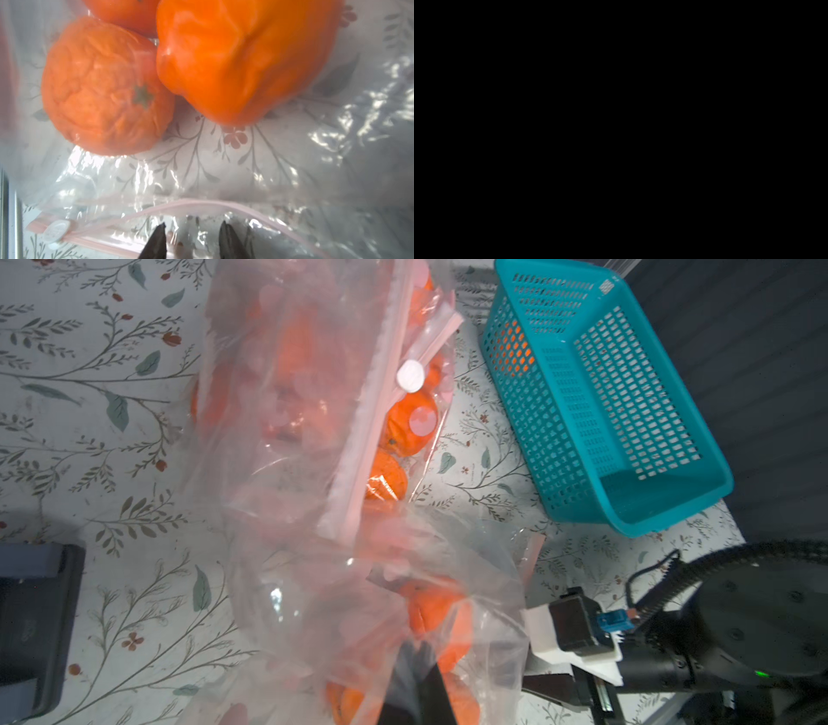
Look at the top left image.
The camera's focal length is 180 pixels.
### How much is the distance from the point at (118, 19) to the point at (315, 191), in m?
0.131

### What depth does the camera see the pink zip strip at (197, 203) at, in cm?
10.5

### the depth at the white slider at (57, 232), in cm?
12.2

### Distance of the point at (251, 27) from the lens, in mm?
60

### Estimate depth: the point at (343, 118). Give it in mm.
100

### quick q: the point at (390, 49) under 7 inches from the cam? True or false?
true

